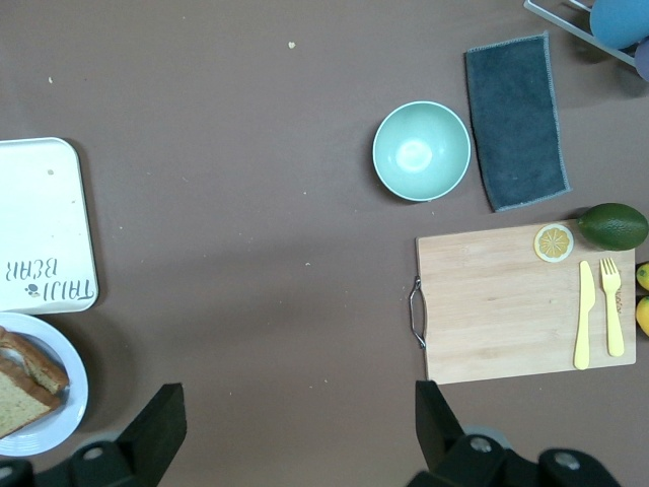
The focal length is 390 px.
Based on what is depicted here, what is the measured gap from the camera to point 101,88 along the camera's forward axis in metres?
0.57

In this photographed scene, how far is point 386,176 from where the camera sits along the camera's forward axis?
56.0 centimetres

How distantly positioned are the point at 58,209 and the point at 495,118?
0.67 m

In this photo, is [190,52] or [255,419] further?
[255,419]

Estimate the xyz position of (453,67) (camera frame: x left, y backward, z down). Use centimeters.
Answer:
(-18.4, -56.6, -25.7)

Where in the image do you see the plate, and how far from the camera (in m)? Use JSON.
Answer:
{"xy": [59, 418], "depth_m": 0.610}

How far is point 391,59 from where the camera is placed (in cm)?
56.4

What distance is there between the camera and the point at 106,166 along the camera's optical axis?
23.04 inches

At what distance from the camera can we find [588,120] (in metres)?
0.57

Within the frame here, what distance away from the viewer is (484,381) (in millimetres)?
624

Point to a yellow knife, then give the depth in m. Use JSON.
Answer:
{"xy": [584, 316], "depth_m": 0.604}

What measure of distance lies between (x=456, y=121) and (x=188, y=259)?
1.445 feet

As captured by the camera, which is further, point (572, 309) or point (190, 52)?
point (572, 309)

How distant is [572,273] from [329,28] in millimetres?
515

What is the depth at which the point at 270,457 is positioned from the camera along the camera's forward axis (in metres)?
0.65

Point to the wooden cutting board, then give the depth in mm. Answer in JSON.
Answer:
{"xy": [507, 303], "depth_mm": 604}

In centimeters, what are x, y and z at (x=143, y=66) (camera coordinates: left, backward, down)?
(26.7, -56.6, -26.0)

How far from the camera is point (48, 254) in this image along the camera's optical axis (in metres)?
0.60

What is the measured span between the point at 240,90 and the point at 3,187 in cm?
38.8

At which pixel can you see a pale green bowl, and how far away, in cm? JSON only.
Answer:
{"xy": [422, 151], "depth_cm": 57.3}

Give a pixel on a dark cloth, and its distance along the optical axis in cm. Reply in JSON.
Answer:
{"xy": [514, 120], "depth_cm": 57.2}
